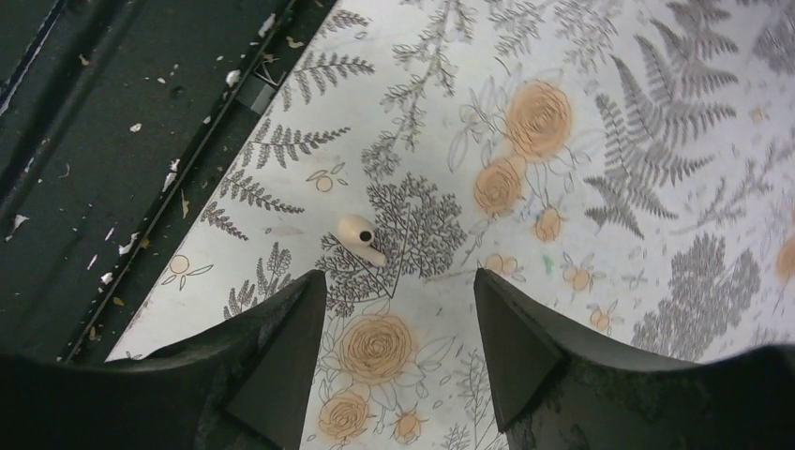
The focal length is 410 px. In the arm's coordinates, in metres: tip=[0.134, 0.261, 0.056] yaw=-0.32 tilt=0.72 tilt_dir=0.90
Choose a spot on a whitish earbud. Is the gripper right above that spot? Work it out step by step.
Whitish earbud: at (354, 230)
Where the gripper would land: (369, 245)
Gap right in the picture ≈ -0.007 m
Gap up in the picture ≈ 0.008 m
Picture right, in the arm's axes = (cos(yaw), sin(yaw)) = (cos(-0.32), sin(-0.32)) = (0.949, -0.315)
Picture up, in the arm's axes = (-sin(yaw), cos(yaw)) = (0.315, 0.949)
Move = gap right × picture right + gap up × picture up = -0.007 × (0.949, -0.315) + 0.008 × (0.315, 0.949) = (-0.004, 0.010) m
Goal = tip + move = (0.134, 0.261) + (-0.004, 0.010) = (0.130, 0.271) m
Distance to move = √((-0.004)² + 0.010²) = 0.011 m
Lined up (within 0.02 m)? 0.011 < 0.02, so yes
